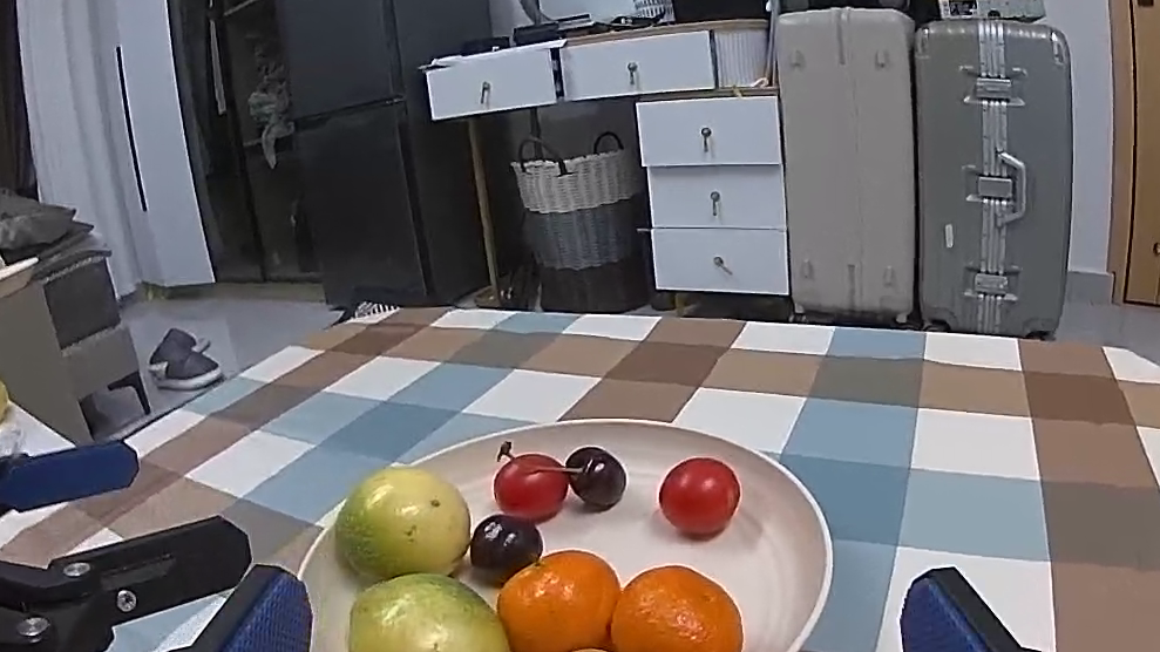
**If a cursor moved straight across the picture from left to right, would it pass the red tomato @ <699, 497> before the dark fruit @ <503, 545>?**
no

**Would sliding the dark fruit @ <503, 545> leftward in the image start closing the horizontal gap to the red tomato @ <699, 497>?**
no

